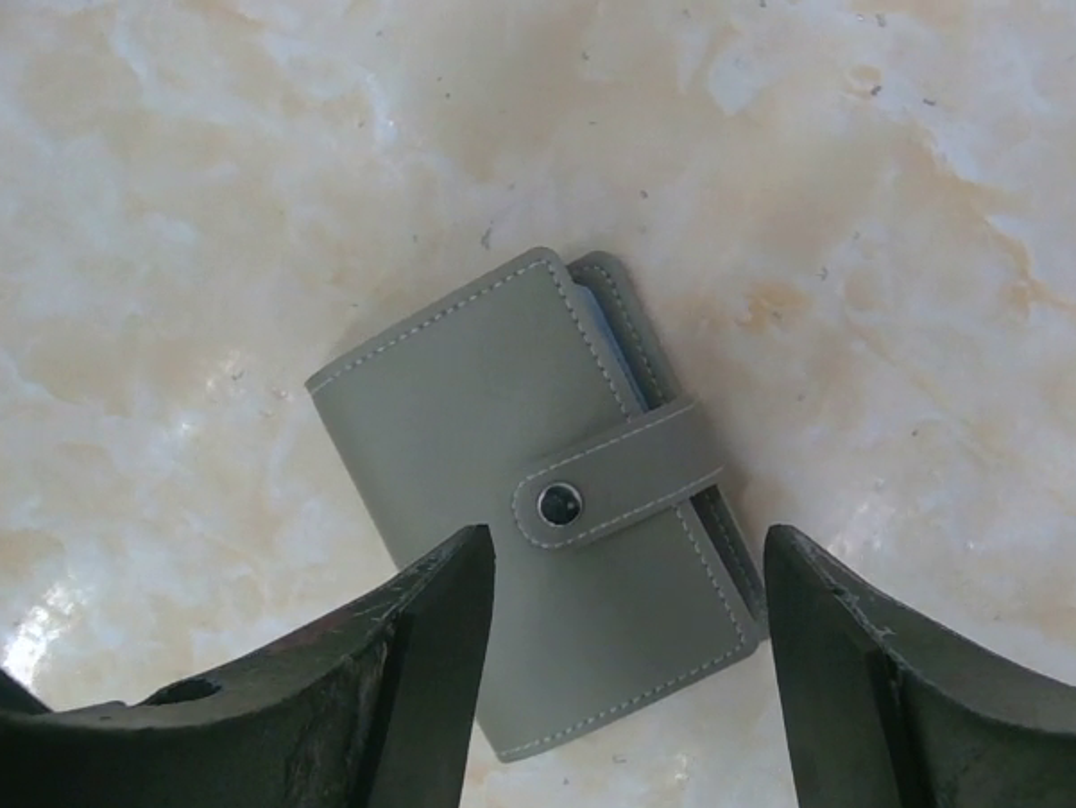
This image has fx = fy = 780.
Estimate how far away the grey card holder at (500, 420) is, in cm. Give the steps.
Actual span: about 10.5 cm
Edge pixels: (451, 293), (659, 698)
Span in pixels = sqrt((659 - 451)^2 + (698 - 293)^2) = 455 px
Distance = focal length * actual span / span in pixels = 780 * 10.5 / 455 = 18.0 cm
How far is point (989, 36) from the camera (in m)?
0.18
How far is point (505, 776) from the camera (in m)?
0.21
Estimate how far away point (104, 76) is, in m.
0.19
